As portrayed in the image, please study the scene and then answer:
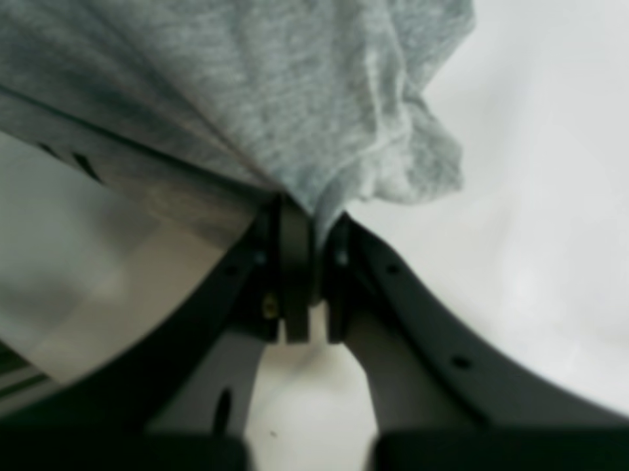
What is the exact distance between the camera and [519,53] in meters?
0.138

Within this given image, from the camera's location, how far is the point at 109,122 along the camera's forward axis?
115mm

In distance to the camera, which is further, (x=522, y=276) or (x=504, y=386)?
(x=522, y=276)

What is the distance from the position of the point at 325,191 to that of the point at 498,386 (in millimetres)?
62

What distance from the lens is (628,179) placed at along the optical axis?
0.453ft

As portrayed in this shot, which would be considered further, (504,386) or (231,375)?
(231,375)

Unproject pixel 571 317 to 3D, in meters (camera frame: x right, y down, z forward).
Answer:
(0.103, 0.033, 0.144)

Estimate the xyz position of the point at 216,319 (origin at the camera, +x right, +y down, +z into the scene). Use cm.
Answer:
(-1.8, 1.6, 6.7)

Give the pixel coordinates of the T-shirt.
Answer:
[311, 118]

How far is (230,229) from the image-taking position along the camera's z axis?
0.401 feet

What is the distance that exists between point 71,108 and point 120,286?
6.5 centimetres

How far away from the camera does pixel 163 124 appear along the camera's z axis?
11.3 cm

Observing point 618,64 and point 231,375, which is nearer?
point 231,375

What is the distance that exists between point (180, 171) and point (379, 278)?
0.076 m

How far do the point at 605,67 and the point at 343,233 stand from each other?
0.415 ft

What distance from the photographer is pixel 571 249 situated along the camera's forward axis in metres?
0.142

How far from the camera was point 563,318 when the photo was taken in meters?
0.145

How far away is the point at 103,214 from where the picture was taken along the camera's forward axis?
13.5 centimetres
